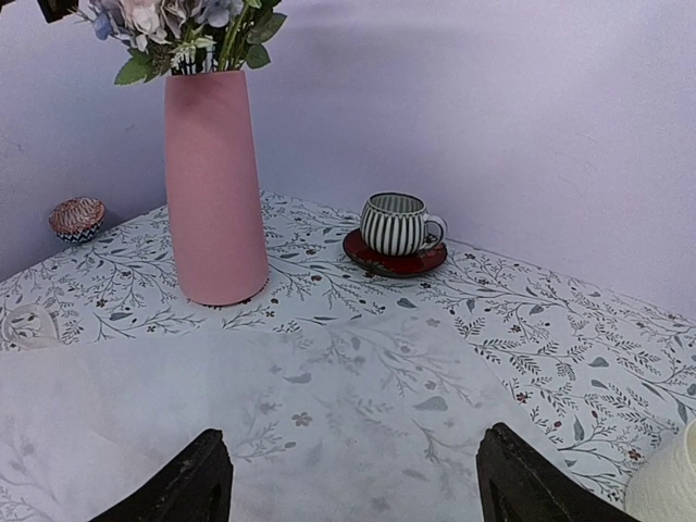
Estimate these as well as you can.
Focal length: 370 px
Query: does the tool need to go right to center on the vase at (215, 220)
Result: No
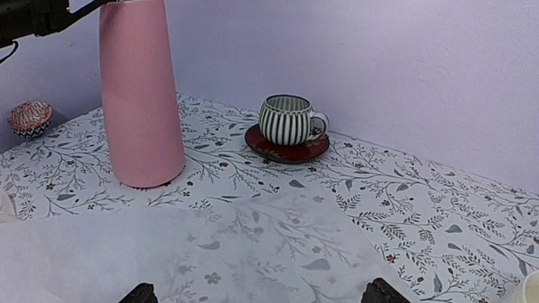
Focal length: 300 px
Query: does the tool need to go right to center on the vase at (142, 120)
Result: No
